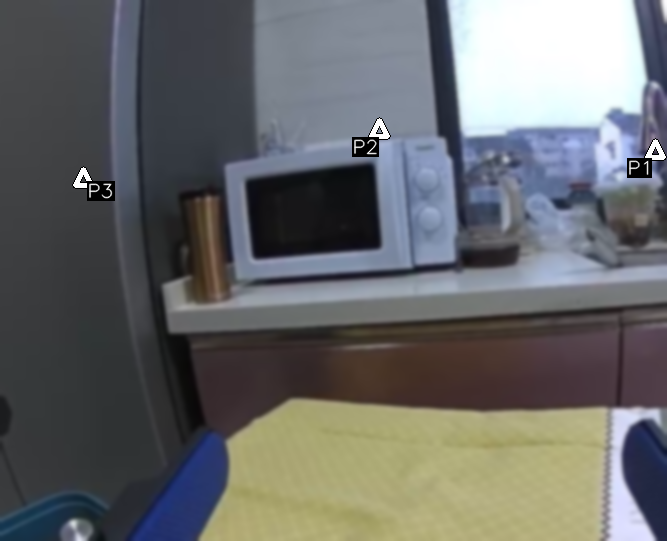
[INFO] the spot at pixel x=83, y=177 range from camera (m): 0.728
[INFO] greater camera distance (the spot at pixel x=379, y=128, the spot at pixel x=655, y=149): spot at pixel x=379, y=128
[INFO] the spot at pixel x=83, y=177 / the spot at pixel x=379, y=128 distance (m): 0.779
